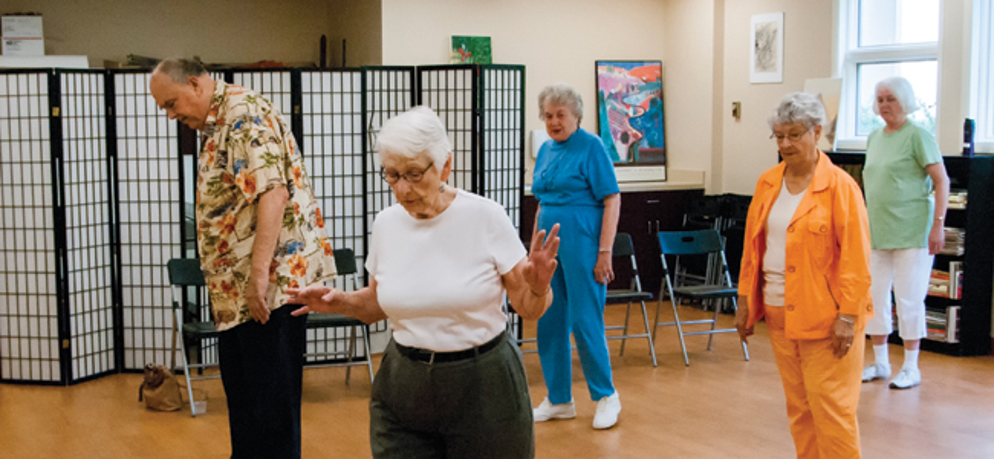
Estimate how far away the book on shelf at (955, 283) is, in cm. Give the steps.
Opposite edges: (956, 261), (955, 299)
Real size ≈ 25.7 cm
Apparent size = √((956 - 955)² + (299 - 261)²) = 38 px
Focal length ≈ 950 px
Depth = focal length · real size / apparent size = 950 · 25.7 / 38 = 642.5 cm
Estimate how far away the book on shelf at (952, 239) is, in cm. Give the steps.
Opposite edges: (952, 227), (952, 255)
Real size ≈ 19.0 cm
Apparent size = 255 - 227 = 28 px
Depth = focal length · real size / apparent size = 950 · 19.0 / 28 = 644.6 cm
